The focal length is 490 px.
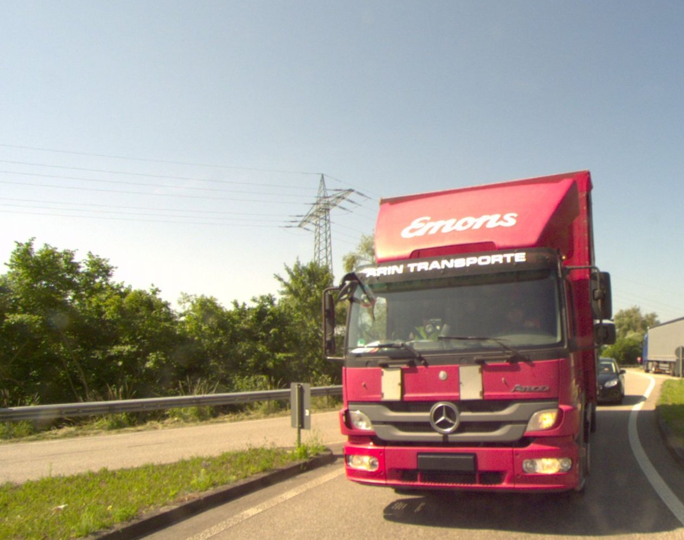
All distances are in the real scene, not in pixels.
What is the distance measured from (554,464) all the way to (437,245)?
2352 millimetres

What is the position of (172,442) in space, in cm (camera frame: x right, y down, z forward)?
(-367, 393, 1176)

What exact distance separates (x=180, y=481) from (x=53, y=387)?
53.0 ft

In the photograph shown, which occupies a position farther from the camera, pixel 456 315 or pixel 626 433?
pixel 626 433

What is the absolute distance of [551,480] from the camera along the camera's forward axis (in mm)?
3602

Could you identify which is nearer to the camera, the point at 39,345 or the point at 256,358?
the point at 39,345

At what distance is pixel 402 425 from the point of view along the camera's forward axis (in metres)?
4.17

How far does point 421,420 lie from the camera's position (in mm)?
4112

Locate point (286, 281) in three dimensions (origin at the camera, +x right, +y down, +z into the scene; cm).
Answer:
(-283, 76, 3065)

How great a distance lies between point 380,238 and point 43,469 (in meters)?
7.94

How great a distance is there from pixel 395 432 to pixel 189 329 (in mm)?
18701

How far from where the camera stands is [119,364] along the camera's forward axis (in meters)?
21.2

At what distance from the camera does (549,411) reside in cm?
362

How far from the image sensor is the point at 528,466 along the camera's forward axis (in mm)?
3785

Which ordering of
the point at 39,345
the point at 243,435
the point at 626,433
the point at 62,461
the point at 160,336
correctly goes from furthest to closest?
the point at 160,336
the point at 39,345
the point at 243,435
the point at 62,461
the point at 626,433

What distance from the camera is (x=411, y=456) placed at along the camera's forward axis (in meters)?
4.07

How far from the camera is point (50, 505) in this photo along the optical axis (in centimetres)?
633

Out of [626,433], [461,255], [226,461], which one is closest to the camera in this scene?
[461,255]

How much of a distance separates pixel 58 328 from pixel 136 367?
3.06m

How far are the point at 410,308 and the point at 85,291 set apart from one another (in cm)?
1650

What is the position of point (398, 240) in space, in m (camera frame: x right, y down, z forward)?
(0.66, -0.31, 5.37)

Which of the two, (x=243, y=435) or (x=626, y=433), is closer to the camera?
(x=626, y=433)

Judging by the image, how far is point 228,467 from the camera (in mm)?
7530
